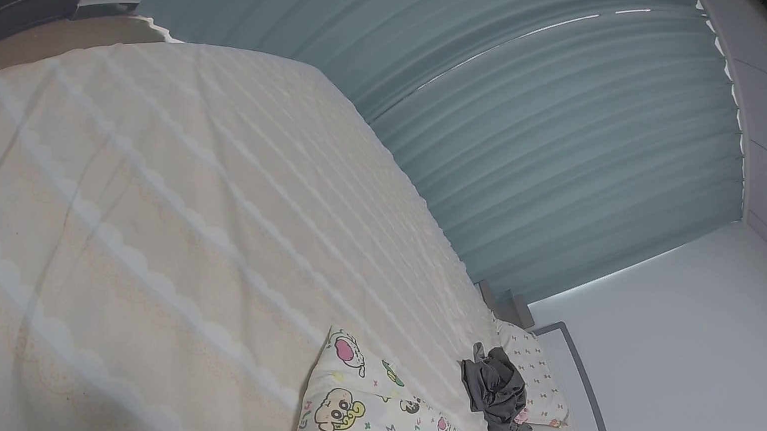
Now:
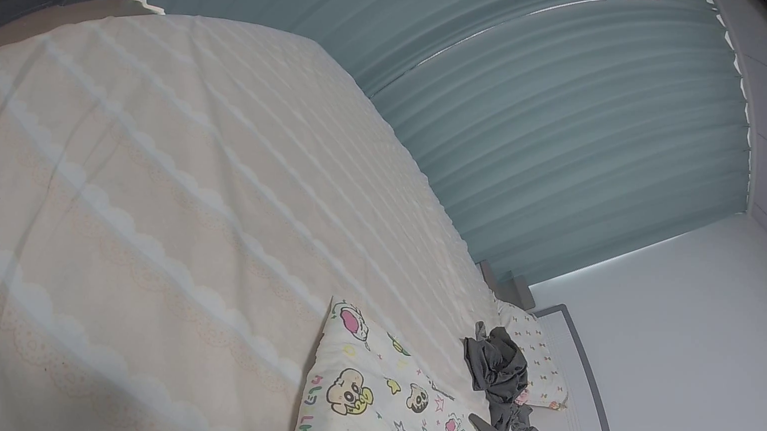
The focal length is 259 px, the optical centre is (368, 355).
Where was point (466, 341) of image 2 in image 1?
[463, 363]
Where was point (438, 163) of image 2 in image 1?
[436, 186]
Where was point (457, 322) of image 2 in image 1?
[454, 345]
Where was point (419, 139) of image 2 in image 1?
[417, 163]
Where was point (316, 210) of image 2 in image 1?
[317, 242]
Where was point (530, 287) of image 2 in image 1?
[529, 305]
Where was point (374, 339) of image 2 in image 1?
[369, 366]
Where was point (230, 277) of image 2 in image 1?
[236, 312]
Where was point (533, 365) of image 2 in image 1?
[532, 384]
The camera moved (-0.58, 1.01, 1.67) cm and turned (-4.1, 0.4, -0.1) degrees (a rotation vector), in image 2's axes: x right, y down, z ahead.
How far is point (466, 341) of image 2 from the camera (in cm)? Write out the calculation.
Match in image 1: (463, 363)
Lens distortion: small
Corrected for the turn = (463, 363) rotated by (4.1, -0.4, 0.1) degrees = (461, 345)
Disparity in x = 461 − 466 = -5 px, too small to triangulate
Depth by eye ≈ 62.4 cm
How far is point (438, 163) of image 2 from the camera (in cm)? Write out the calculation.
Match in image 1: (436, 186)
Lens distortion: too large to triangulate
Depth by eye ≈ 119.2 cm
